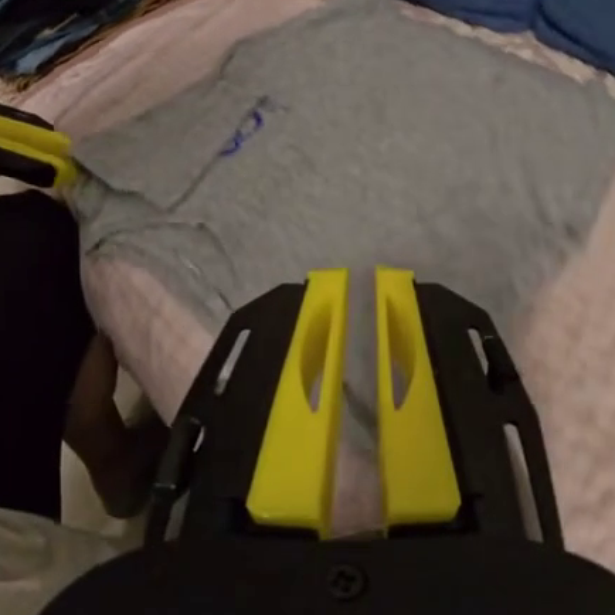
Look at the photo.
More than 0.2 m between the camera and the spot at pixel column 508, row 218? Yes
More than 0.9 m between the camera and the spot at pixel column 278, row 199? No
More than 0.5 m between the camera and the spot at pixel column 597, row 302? No
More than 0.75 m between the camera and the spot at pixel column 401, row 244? No
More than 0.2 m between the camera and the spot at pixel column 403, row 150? Yes
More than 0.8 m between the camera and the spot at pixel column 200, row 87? No
